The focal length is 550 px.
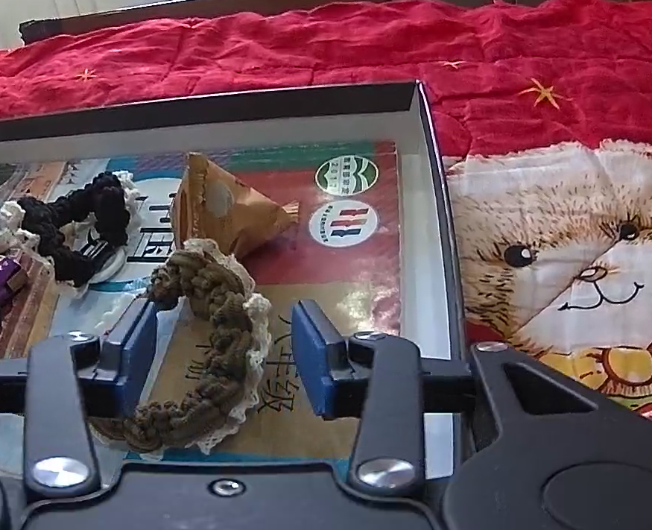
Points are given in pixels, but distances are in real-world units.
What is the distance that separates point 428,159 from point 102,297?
15.1 cm

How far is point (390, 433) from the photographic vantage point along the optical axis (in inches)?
2.81

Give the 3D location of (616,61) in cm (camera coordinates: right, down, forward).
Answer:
(20.5, -12.7, 32.5)

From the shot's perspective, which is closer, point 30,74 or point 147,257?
point 147,257

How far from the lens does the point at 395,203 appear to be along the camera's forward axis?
0.240 metres

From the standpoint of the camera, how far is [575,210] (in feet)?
0.760

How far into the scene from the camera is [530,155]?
0.263 meters

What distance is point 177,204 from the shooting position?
0.207 m

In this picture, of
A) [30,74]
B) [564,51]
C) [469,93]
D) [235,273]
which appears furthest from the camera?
[30,74]

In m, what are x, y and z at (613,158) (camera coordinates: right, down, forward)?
(0.147, -0.047, 0.251)

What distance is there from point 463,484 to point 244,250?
0.548ft

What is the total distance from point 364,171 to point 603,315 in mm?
129

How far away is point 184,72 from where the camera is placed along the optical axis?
0.384 m

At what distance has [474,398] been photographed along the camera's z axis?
9.1cm

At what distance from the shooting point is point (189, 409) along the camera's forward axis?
0.516ft

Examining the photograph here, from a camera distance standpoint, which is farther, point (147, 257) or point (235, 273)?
point (147, 257)

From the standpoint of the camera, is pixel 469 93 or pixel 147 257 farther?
pixel 469 93

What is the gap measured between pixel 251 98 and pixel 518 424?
0.760ft

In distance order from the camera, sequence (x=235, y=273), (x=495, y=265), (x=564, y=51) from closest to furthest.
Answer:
(x=235, y=273) < (x=495, y=265) < (x=564, y=51)

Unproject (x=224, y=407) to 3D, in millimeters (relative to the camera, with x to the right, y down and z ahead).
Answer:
(-29, 43, 160)

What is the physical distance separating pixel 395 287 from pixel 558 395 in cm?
12.8

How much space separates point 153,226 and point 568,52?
29.8 centimetres

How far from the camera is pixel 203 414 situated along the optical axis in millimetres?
157
